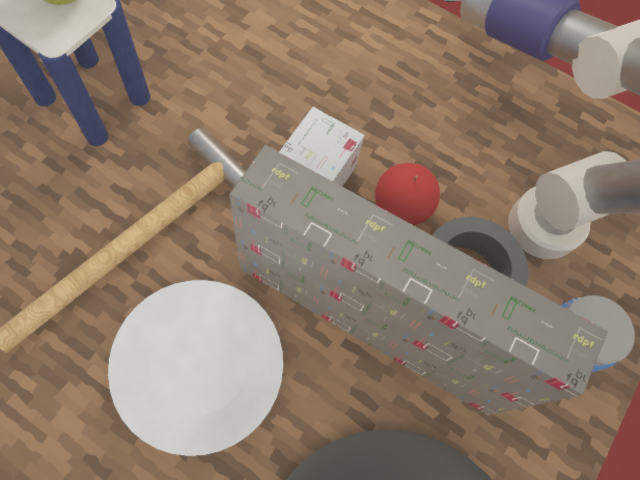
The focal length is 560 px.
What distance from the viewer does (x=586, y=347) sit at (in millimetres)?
438

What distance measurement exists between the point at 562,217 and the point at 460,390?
206 millimetres

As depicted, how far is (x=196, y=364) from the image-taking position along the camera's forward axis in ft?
1.945

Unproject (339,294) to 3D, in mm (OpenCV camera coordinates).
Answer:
(18, 51, 529)

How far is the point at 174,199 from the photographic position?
2.092 ft

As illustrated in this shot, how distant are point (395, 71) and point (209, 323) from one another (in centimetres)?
41.5

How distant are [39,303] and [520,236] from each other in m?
0.538

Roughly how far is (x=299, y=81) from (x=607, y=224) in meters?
0.420

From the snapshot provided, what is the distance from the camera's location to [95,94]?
0.709 m

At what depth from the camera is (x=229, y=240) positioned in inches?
25.68

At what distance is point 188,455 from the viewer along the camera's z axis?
54.2 centimetres

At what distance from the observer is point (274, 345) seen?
0.591m

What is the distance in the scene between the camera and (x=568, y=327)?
44.3cm

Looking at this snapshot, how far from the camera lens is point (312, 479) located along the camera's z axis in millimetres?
551

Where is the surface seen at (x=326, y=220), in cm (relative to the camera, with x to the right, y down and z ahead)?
(0.5, -1.6, 45.9)

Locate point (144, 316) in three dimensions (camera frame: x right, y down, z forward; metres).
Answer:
(-0.188, 0.082, 0.593)
